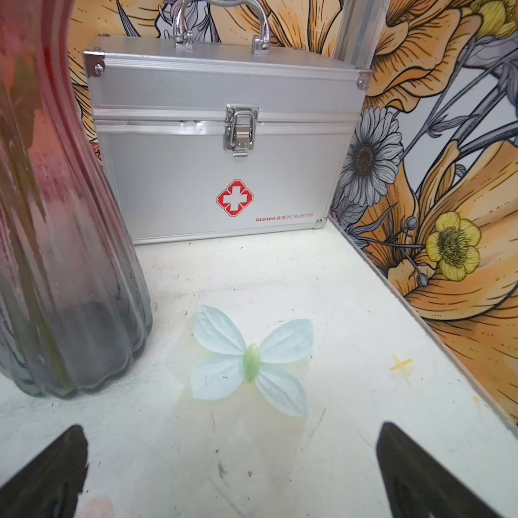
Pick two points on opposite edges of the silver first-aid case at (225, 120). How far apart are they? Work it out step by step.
Physical span ≈ 25.2 cm
Edge pixels: (97, 132), (360, 108)
Span in the image = √((360 − 97)² + (132 − 108)²) = 264 px
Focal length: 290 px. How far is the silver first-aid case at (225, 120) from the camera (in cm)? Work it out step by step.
Depth = focal length × physical span ÷ span in the image = 290 × 25.2 ÷ 264 = 27.7 cm
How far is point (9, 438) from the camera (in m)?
0.177
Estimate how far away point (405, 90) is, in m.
0.343
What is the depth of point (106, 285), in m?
0.164
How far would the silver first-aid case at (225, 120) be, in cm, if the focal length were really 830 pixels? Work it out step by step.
Depth = focal length × physical span ÷ span in the image = 830 × 25.2 ÷ 264 = 79.2 cm
